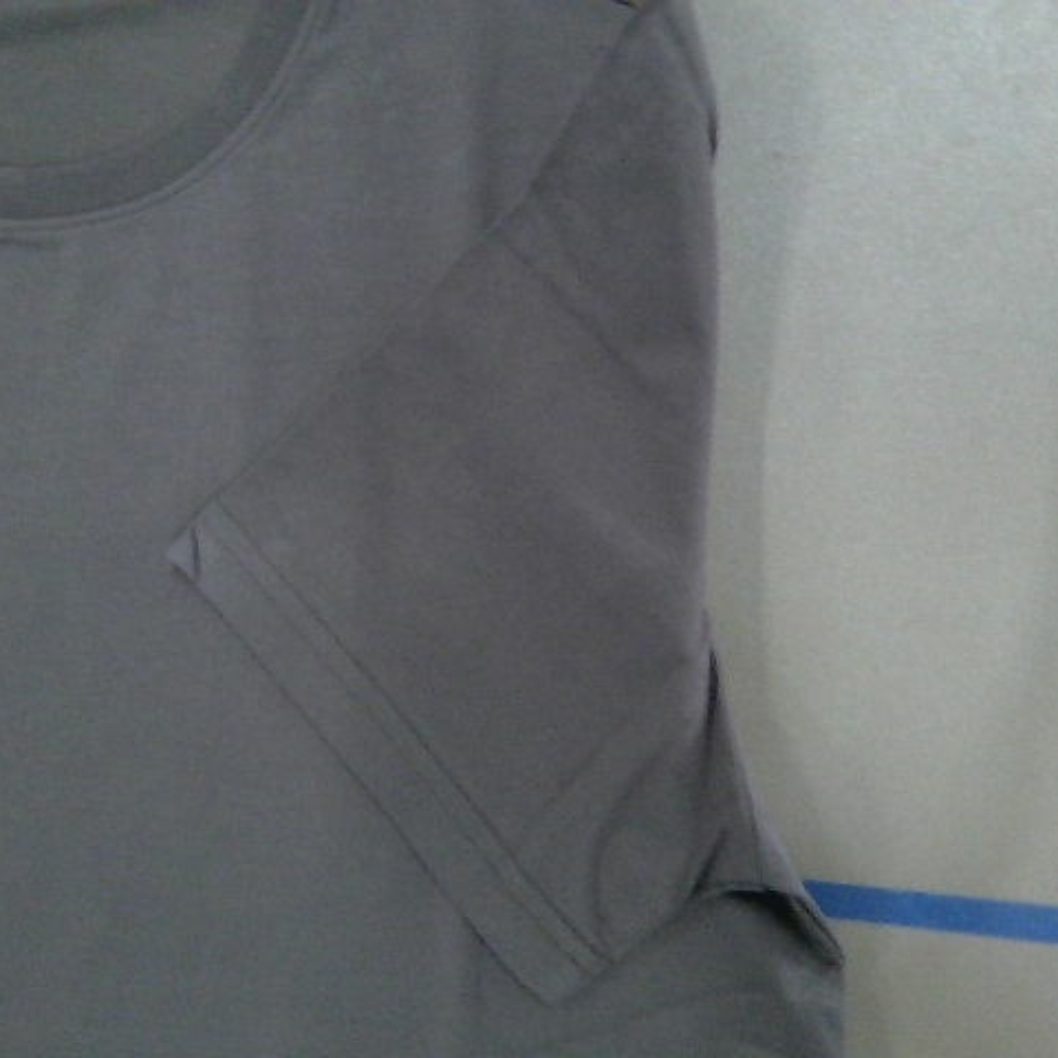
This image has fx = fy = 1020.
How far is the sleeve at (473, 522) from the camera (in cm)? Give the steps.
Actual size ≈ 15.9 cm
Opposite edges: (177, 566), (704, 488)
Size in the image = sqrt((704 - 177)^2 + (566 - 488)^2) = 533 px
Distance from the camera = focal length * actual size / size in the image = 1020 * 15.9 / 533 = 30.4 cm
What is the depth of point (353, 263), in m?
0.30
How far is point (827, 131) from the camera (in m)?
0.28
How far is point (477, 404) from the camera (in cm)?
29.2
